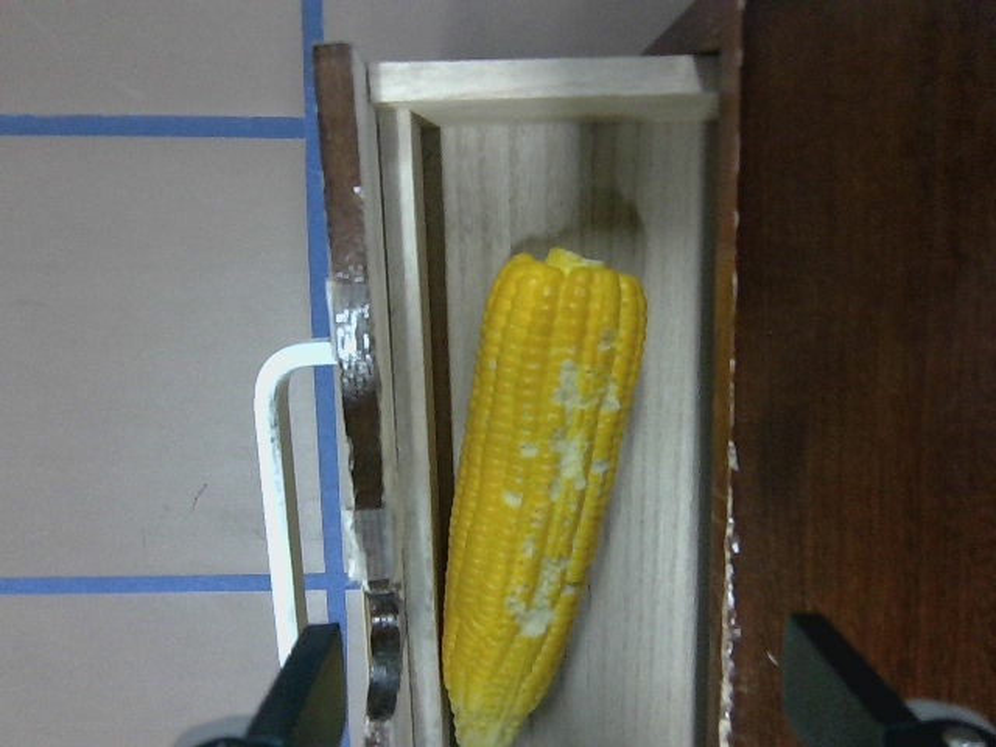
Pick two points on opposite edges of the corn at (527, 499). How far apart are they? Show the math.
Physical size ~ 4.6 cm
Edges: (457, 487), (602, 513)
Apparent size = sqrt((602 - 457)**2 + (513 - 487)**2) = 147 px
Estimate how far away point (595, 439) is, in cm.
21.3
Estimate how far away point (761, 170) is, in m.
0.163
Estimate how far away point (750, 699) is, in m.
0.197
